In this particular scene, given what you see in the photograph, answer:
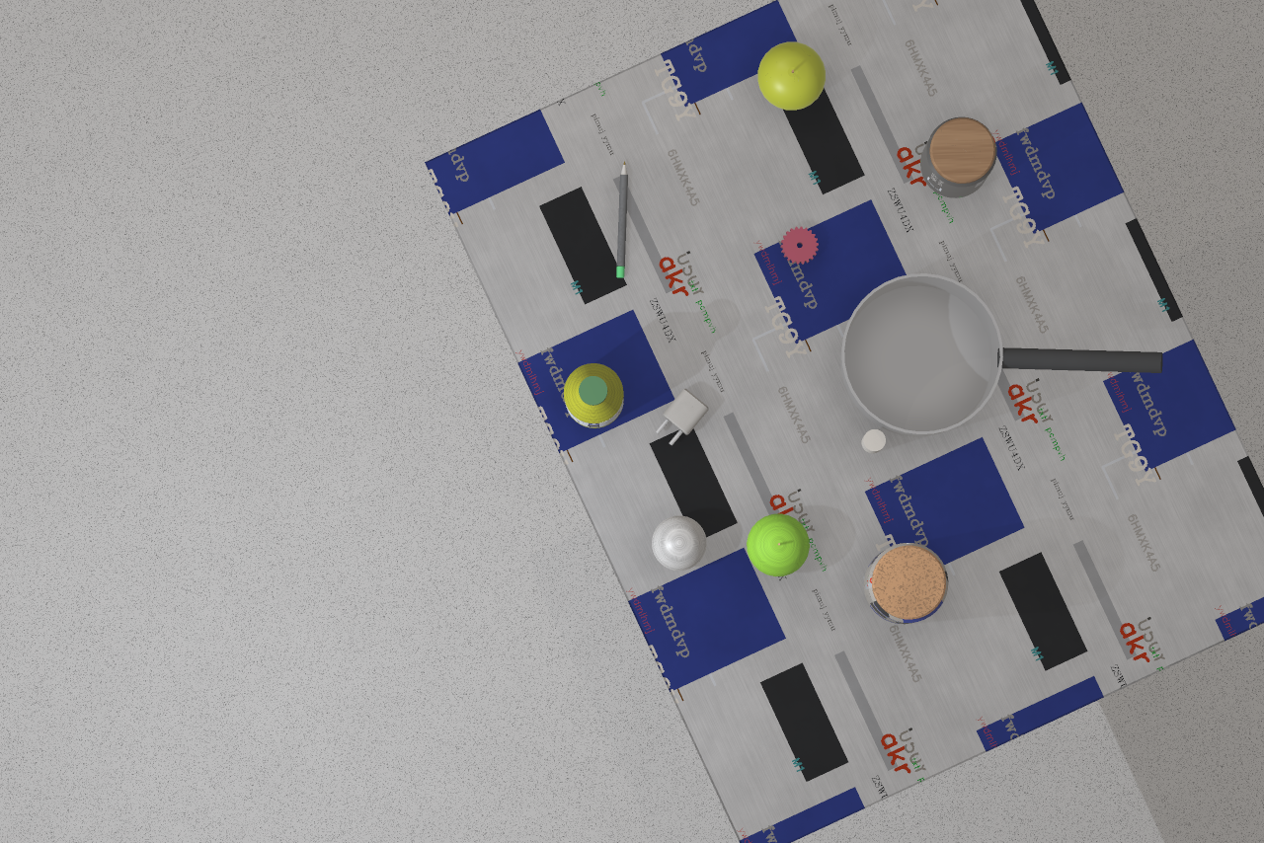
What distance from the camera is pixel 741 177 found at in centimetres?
518.6

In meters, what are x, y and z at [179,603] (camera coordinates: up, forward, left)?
(-0.221, 5.843, 0.548)

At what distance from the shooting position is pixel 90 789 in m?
5.831

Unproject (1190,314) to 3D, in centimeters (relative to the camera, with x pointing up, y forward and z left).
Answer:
(13.0, 585.8, -67.8)

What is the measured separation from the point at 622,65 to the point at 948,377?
879mm

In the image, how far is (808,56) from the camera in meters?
5.132

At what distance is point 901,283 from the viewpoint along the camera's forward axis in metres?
5.131

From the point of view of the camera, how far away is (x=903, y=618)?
5030 mm

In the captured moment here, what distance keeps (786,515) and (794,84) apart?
458mm

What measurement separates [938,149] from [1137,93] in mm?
885

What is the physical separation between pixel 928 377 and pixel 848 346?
92mm

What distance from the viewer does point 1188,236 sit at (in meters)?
5.864

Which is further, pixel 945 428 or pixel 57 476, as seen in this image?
pixel 57 476

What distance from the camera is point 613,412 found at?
5.064m

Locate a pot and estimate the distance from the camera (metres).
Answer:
(943, 355), 5.171 metres

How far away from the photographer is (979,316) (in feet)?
16.928

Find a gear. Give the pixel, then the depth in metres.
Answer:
(799, 252), 5.169 metres
